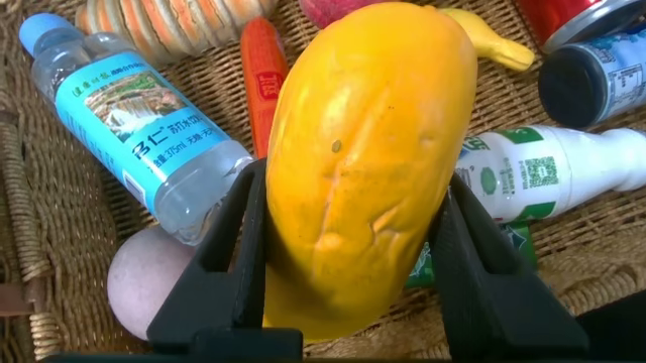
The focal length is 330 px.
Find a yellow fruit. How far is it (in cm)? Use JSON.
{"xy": [378, 94], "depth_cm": 8.4}
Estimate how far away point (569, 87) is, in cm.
18.4
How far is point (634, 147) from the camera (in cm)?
16.1
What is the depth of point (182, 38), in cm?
21.8
